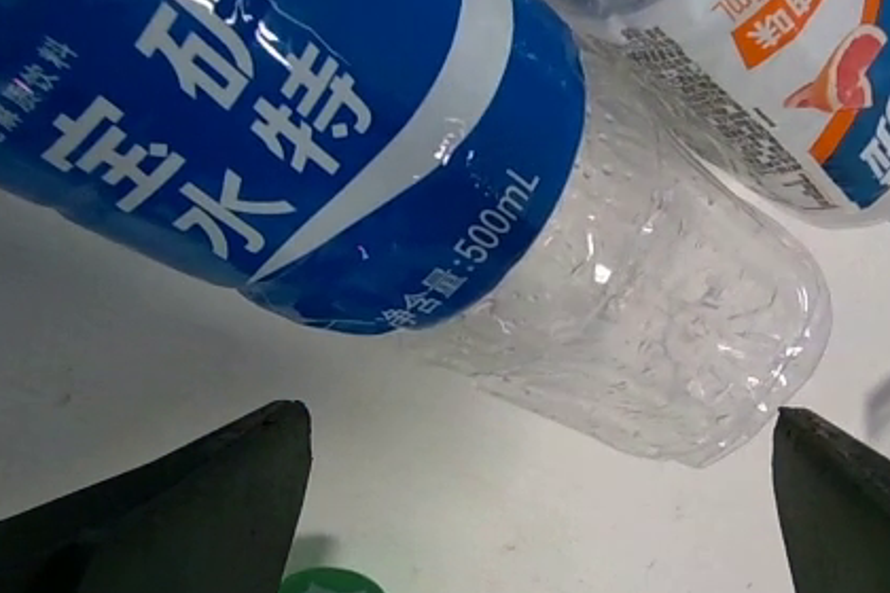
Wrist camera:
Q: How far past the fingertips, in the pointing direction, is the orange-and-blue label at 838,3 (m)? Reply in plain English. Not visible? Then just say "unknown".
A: 0.036 meters or so.
